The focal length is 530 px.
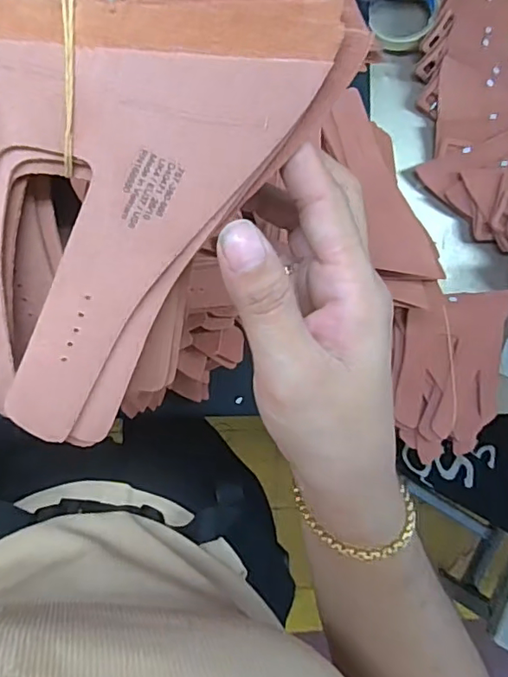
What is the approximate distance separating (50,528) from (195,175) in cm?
26.2

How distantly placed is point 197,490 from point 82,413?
26.8 cm

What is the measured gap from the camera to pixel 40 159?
166 mm

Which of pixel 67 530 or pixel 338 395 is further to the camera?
pixel 67 530

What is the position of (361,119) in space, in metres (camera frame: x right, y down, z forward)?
(0.099, -0.206, 0.487)

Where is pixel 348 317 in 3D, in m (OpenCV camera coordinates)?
(0.032, -0.008, 0.189)

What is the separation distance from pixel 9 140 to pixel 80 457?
1.082 ft

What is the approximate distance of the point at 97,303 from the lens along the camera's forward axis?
0.19m

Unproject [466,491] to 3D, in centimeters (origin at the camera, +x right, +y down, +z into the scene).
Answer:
(38.6, 27.5, 106.7)

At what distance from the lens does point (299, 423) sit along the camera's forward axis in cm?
19.1

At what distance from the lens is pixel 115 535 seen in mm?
332

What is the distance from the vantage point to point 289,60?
16.2 centimetres

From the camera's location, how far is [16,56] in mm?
146

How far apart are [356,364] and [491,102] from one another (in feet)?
2.02

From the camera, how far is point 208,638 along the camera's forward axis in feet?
0.86

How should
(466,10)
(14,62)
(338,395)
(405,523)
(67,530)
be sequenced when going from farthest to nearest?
(466,10) > (67,530) > (405,523) > (338,395) > (14,62)

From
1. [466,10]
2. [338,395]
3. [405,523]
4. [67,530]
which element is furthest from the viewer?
[466,10]

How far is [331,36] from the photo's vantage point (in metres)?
0.17

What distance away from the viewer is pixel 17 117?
0.15 m

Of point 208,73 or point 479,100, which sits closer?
point 208,73

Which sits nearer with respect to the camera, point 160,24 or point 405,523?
point 160,24

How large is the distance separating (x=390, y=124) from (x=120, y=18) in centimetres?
59.0
